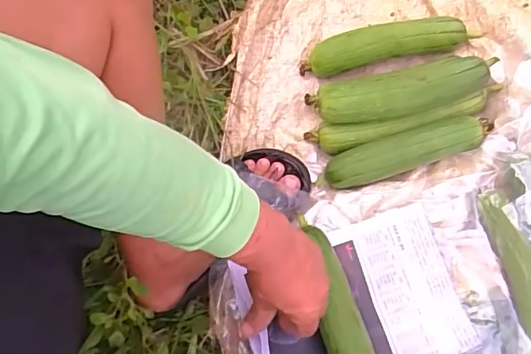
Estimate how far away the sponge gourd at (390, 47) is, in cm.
71.5
